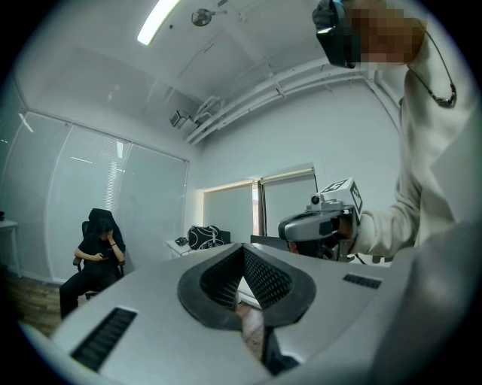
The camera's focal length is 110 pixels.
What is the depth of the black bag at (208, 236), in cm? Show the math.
Actual size ≈ 46.5 cm
Endpoints: (187, 238), (221, 236)
Size in the image = sqrt((221 - 187)^2 + (238 - 236)^2) = 34 px
Distance from the camera = focal length * actual size / size in the image = 110 * 46.5 / 34 = 150.4 cm
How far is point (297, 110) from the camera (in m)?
1.28
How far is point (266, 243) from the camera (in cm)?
113.9
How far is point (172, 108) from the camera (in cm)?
190.6
